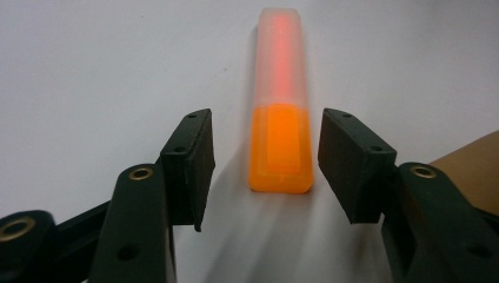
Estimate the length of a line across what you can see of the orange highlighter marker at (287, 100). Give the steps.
Real size ~ 2.5 cm
Opposite edges: (255, 99), (307, 101)
Apparent size = sqrt((307 - 255)**2 + (101 - 99)**2) = 52 px
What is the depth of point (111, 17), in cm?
17.6
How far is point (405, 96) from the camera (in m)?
0.141
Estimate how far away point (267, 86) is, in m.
0.123
